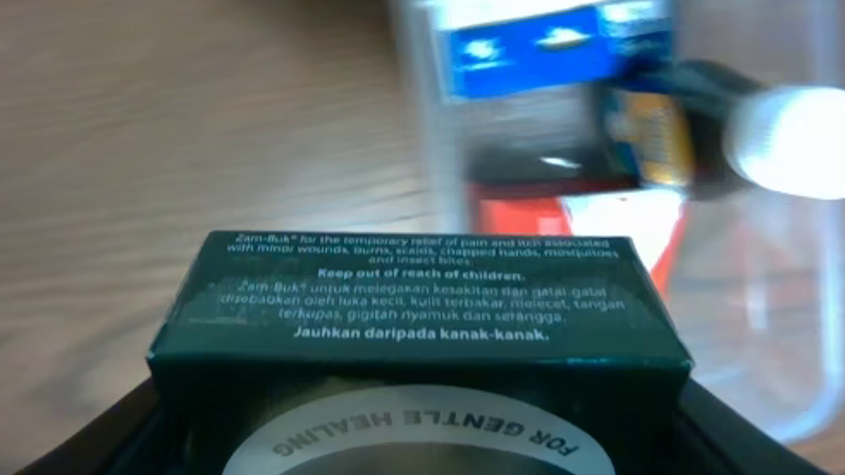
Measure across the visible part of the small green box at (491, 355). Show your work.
Actual size ≈ 6.2 cm
Edge pixels: (148, 354), (689, 357)
Size in pixels = √((689 - 148)² + (357 - 354)²) = 541 px
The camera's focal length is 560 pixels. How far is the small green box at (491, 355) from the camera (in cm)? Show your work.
Distance from the camera = focal length × actual size / size in pixels = 560 × 6.2 / 541 = 6.4 cm
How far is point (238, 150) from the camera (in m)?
0.258
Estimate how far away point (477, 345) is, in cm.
6.4
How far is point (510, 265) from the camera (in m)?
0.076
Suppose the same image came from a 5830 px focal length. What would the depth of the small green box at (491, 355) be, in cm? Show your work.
Distance from the camera = focal length × actual size / size in pixels = 5830 × 6.2 / 541 = 66.8 cm
